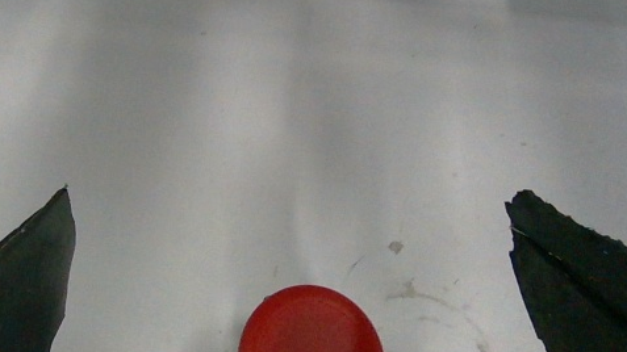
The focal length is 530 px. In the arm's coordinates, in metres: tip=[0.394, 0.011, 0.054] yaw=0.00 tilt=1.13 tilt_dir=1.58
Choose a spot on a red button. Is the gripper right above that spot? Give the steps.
Red button: pixel (310, 348)
Where the gripper would land: (280, 290)
Error right in the picture ≈ 0.007 m
Error up in the picture ≈ -0.014 m
Picture right, in the arm's axes = (cos(yaw), sin(yaw)) = (cos(0.00), sin(0.00)) = (1.000, 0.000)
Picture up, in the arm's axes = (-sin(yaw), cos(yaw)) = (0.000, 1.000)
Move = error right * picture right + error up * picture up = 0.007 * (1.000, 0.000) + (-0.014) * (0.000, 1.000) = (0.007, -0.014) m
Target = tip + move = (0.394, 0.011) + (0.007, -0.014) = (0.401, -0.003) m
Distance to move = sqrt(0.007^2 + (-0.014)^2) = 0.016 m
Lined up (within 0.02 m)? 0.016 < 0.02, so yes
